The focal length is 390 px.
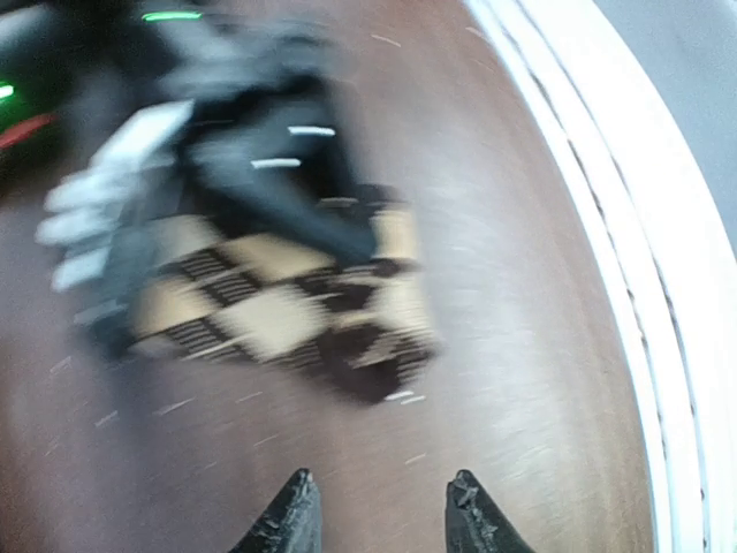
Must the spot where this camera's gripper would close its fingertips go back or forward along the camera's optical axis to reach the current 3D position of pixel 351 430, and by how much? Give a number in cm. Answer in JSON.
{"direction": "forward", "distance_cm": 7.8}

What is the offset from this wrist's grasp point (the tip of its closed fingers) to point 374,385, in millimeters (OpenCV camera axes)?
(-3, -8, 83)

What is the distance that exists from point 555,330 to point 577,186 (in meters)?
0.09

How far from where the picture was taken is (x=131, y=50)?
10.7 cm

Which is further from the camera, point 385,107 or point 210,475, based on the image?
point 385,107

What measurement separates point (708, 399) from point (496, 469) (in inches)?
5.85

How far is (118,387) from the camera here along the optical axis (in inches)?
6.73

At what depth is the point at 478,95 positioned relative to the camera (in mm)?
212

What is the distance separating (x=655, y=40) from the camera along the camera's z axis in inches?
9.09

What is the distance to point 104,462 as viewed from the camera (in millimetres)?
162

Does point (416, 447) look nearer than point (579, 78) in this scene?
Yes

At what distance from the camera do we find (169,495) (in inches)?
6.31

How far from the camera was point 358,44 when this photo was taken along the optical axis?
0.718ft

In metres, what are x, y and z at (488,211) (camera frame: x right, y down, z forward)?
(0.058, -0.040, 0.195)

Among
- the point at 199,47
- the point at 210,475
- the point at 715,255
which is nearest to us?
the point at 199,47

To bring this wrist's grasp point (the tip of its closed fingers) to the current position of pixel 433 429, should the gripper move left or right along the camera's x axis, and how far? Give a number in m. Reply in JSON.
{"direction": "right", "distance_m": 0.025}

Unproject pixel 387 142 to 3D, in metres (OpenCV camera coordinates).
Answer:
(0.005, -0.080, 0.202)

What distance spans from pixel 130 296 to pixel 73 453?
0.448 ft

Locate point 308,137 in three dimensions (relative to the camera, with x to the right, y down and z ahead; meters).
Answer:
(-0.027, -0.059, 0.142)

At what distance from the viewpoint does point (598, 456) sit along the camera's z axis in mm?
169

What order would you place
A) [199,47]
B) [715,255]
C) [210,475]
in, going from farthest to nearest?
[715,255]
[210,475]
[199,47]

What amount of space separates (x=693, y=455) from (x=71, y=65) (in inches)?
15.14

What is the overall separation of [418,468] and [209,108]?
0.17 metres

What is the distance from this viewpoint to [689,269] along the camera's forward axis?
0.620 ft

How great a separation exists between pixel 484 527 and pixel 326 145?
0.14m

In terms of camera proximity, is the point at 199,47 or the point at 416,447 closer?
the point at 199,47

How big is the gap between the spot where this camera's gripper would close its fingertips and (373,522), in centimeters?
9.0
